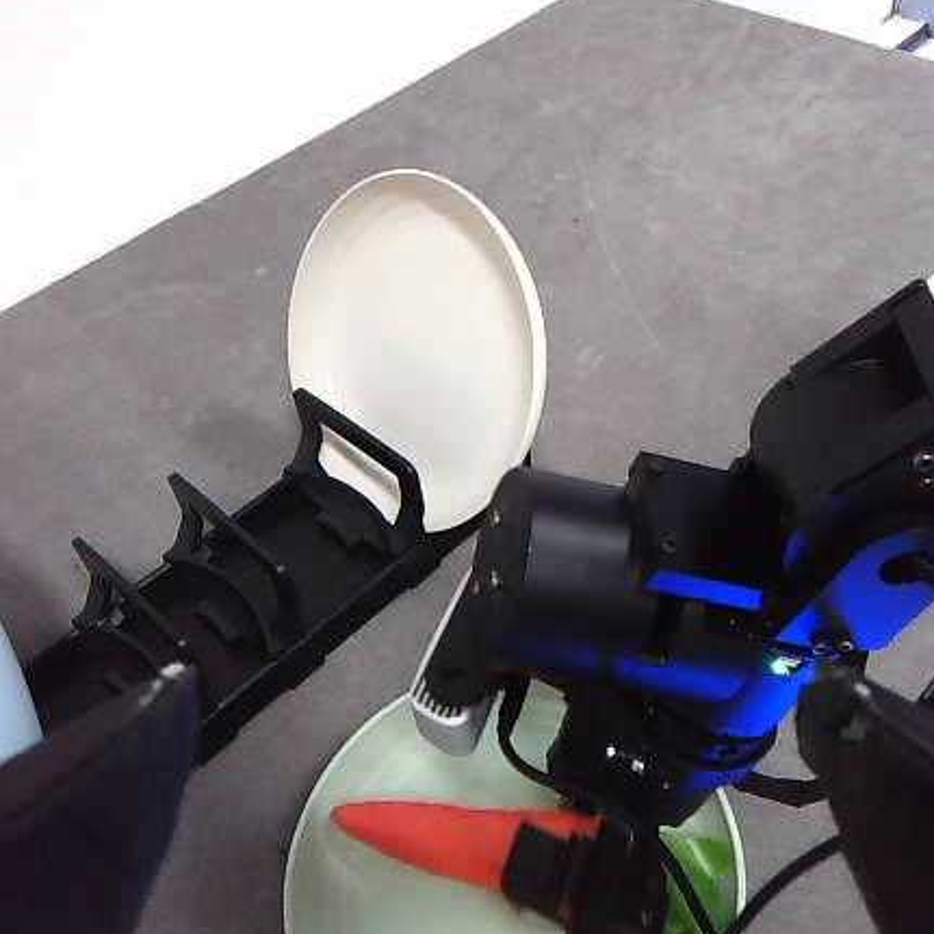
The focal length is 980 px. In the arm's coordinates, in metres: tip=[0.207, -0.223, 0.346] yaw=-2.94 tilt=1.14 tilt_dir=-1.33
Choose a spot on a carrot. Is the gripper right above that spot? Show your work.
Carrot: at (421, 835)
Going straight down, the gripper lands: below the image
Error right in the image ≈ -0.069 m
Error up in the image ≈ 0.131 m
Image right, in the arm's axes = (cos(yaw), sin(yaw)) = (cos(-2.94), sin(-2.94)) = (-0.980, -0.200)
Image up, in the arm's axes = (-sin(yaw), cos(yaw)) = (0.200, -0.980)
Move = error right × image right + error up × image up = -0.069 × (-0.980, -0.200) + 0.131 × (0.200, -0.980) = (0.094, -0.115) m
Target = tip + move = (0.207, -0.223) + (0.094, -0.115) = (0.301, -0.338) m
Length of the move = √(0.094² + (-0.115)²) = 0.149 m
Lined up (within 0.02 m)? 0.149 ≥ 0.02, so no
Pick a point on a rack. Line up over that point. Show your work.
Rack: at (226, 603)
Going straight down, the gripper lands: below the image
Error right in the image ≈ -0.184 m
Error up in the image ≈ 0.267 m
Image right, in the arm's axes = (cos(yaw), sin(yaw)) = (cos(-2.94), sin(-2.94)) = (-0.980, -0.200)
Image up, in the arm's axes = (-sin(yaw), cos(yaw)) = (0.200, -0.980)
Move = error right × image right + error up × image up = -0.184 × (-0.980, -0.200) + 0.267 × (0.200, -0.980) = (0.234, -0.225) m
Target = tip + move = (0.207, -0.223) + (0.234, -0.225) = (0.441, -0.448) m
Length of the move = √(0.234² + (-0.225)²) = 0.325 m
Lined up to begin with (within 0.02 m)? 0.325 ≥ 0.02, so no
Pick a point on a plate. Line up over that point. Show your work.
Plate: at (336, 887)
Going straight down, the gripper lands: below the image
Error right in the image ≈ -0.111 m
Error up in the image ≈ 0.117 m
Image right, in the arm's axes = (cos(yaw), sin(yaw)) = (cos(-2.94), sin(-2.94)) = (-0.980, -0.200)
Image up, in the arm's axes = (-sin(yaw), cos(yaw)) = (0.200, -0.980)
Move = error right × image right + error up × image up = -0.111 × (-0.980, -0.200) + 0.117 × (0.200, -0.980) = (0.132, -0.092) m
Target = tip + move = (0.207, -0.223) + (0.132, -0.092) = (0.339, -0.315) m
Length of the move = √(0.132² + (-0.092)²) = 0.161 m
Lined up to begin with (within 0.02 m)? 0.161 ≥ 0.02, so no
